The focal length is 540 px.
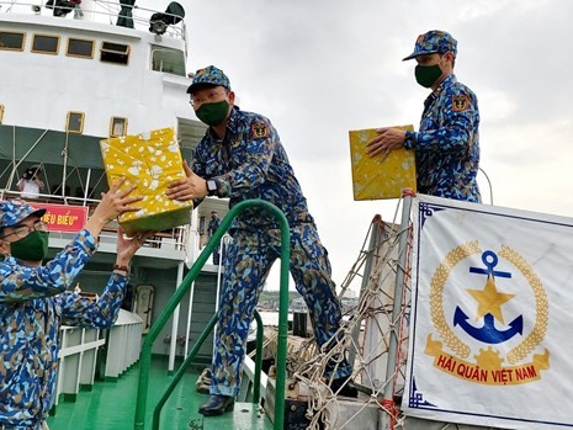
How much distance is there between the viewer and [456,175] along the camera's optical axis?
2437mm

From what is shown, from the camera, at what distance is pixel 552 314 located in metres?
2.10

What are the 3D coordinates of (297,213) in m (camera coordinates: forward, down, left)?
(2.62, -0.01, -0.05)

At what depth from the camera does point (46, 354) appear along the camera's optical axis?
5.88ft

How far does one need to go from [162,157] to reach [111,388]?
245 inches

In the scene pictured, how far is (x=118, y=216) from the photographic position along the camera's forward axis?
6.67 ft

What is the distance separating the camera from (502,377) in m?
2.00

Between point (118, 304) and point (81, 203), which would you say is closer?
point (118, 304)

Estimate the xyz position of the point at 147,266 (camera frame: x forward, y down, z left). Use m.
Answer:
(12.07, 1.17, 3.15)

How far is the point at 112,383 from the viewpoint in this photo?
7.80m

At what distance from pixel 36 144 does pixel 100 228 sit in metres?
10.1

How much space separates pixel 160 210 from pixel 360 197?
913 millimetres

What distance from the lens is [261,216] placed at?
8.46 ft

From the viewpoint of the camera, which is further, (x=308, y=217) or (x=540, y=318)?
(x=308, y=217)

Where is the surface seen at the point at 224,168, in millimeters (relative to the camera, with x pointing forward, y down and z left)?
(2611, -228, 301)

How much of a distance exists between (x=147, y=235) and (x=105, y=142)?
41 centimetres

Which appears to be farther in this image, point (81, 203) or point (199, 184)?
point (81, 203)

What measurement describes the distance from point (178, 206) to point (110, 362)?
22.1ft

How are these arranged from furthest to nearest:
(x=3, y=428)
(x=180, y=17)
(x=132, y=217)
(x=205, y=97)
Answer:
(x=180, y=17) > (x=205, y=97) > (x=132, y=217) > (x=3, y=428)

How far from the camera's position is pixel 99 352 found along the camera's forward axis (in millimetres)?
8087

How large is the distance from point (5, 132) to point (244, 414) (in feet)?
33.7

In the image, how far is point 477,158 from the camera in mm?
2474

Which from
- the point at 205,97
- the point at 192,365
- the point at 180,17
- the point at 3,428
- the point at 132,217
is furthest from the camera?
the point at 180,17
